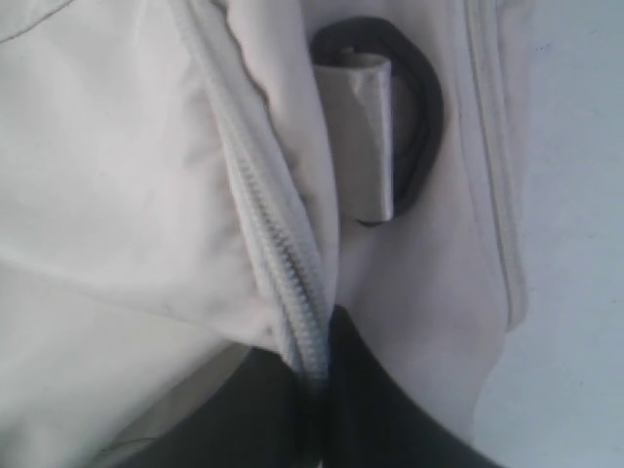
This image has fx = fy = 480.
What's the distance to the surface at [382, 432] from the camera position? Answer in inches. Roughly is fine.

3 inches

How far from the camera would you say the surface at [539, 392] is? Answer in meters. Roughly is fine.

0.31 meters

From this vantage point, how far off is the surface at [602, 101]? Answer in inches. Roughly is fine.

11 inches

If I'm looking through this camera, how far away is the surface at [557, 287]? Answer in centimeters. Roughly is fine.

30 centimeters

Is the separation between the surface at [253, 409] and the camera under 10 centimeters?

yep

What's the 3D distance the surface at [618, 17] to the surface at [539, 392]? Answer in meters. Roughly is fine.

0.23 meters

